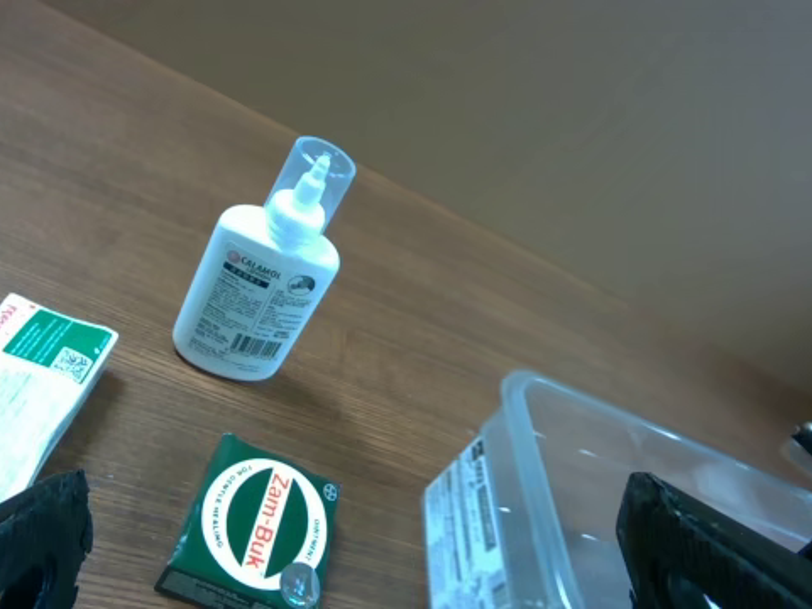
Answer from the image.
the small white bottle span across: 6 centimeters
depth to the green packet: 23 centimeters
